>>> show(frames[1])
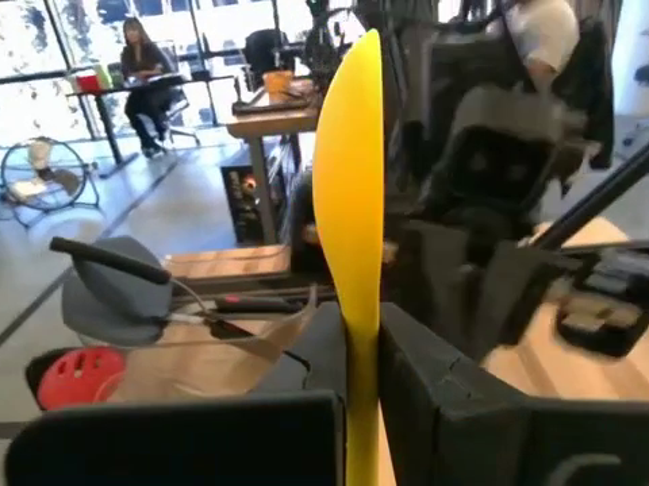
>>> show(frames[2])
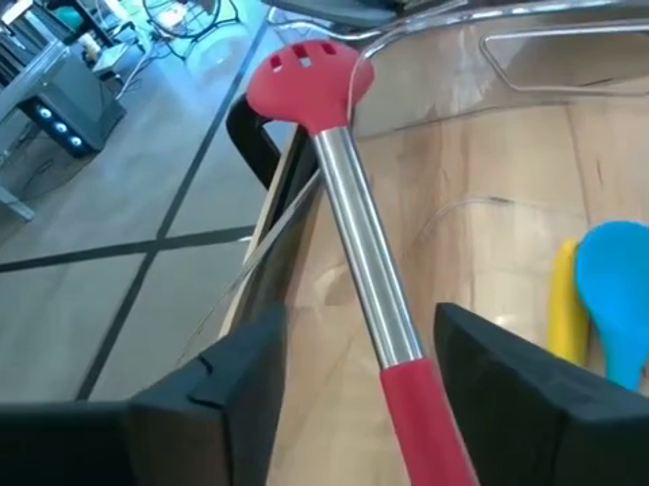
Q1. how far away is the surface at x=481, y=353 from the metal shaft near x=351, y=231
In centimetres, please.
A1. About 11 centimetres.

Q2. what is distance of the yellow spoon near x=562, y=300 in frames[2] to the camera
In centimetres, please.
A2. About 18 centimetres.

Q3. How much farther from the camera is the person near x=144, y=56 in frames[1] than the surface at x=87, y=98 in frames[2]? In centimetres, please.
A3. 112 centimetres.

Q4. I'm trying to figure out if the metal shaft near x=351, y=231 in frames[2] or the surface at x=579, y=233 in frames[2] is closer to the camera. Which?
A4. The metal shaft near x=351, y=231 in frames[2].

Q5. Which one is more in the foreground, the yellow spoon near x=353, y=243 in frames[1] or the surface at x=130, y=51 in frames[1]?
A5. The yellow spoon near x=353, y=243 in frames[1].

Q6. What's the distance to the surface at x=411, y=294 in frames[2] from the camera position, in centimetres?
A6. About 24 centimetres.

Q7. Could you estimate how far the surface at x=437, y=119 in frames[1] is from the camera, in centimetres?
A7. About 26 centimetres.

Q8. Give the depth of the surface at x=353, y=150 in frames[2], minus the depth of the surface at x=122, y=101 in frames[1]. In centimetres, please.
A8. -396 centimetres.

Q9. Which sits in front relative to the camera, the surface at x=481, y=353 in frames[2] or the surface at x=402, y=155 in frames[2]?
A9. The surface at x=481, y=353 in frames[2].

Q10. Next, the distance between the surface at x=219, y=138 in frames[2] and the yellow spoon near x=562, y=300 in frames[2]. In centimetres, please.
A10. About 229 centimetres.

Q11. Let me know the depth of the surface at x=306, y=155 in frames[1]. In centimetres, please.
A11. About 306 centimetres.

